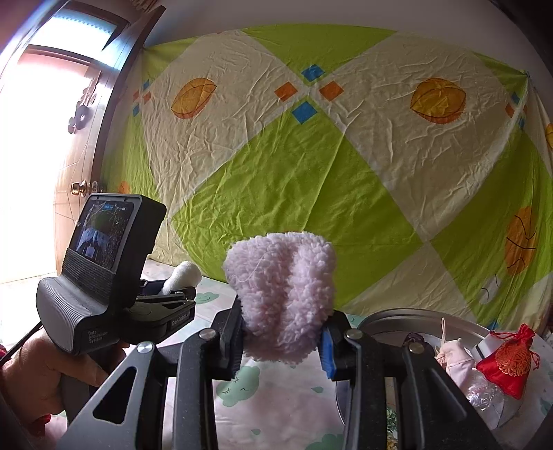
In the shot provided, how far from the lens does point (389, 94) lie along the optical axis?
29.5 centimetres

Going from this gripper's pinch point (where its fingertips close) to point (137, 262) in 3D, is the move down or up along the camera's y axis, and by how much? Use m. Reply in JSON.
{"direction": "up", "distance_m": 0.021}

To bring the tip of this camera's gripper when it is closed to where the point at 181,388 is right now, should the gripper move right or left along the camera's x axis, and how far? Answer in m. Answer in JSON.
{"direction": "left", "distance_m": 0.031}

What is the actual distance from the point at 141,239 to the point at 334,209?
0.306 m

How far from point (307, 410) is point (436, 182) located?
0.401 m

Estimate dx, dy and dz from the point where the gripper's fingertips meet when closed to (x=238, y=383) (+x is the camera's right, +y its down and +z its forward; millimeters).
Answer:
(-48, 130, 71)

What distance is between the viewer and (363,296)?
39.2 cm

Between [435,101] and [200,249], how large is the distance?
1.989 feet

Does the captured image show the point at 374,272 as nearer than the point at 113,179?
Yes

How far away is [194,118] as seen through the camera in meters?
0.424

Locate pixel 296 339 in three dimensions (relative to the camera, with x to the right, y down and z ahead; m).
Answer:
(0.009, 0.049, 0.094)

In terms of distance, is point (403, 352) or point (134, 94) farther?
point (134, 94)

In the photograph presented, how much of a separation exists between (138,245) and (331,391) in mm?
247

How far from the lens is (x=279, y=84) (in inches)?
14.01

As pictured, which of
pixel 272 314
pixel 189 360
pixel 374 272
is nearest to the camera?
pixel 189 360

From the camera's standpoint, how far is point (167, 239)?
501 mm

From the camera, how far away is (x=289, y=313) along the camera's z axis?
0.321 feet

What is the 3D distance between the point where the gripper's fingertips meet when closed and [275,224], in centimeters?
27.0

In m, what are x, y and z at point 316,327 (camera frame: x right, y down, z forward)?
(0.018, 0.042, 0.094)

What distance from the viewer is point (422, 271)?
34.4 cm

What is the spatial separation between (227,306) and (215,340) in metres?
0.339

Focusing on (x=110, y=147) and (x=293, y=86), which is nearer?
(x=293, y=86)

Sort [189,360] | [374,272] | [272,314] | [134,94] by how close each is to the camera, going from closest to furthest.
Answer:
1. [189,360]
2. [272,314]
3. [374,272]
4. [134,94]

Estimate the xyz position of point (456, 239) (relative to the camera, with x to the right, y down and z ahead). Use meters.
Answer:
(0.347, 0.002, 0.309)

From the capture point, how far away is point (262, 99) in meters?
0.371

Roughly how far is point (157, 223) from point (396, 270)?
390 mm

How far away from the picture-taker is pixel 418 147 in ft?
0.973
